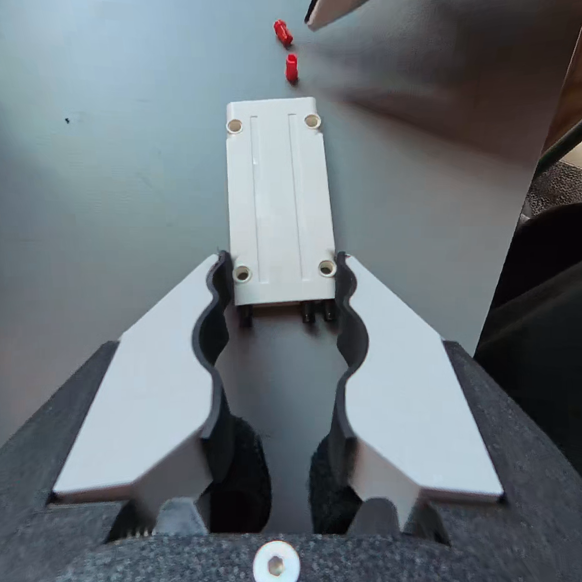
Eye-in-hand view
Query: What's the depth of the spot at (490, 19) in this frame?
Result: Estimated at 7.3 inches.
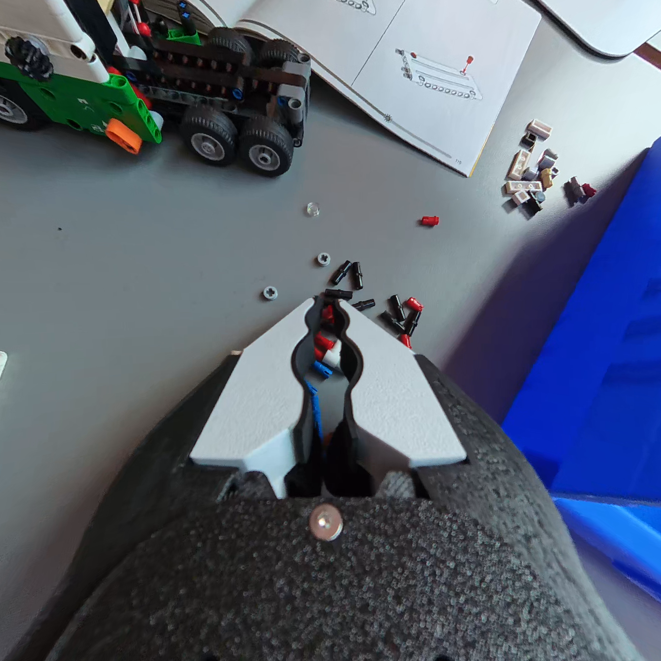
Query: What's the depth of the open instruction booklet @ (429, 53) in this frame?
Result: Estimated at 7.9 inches.
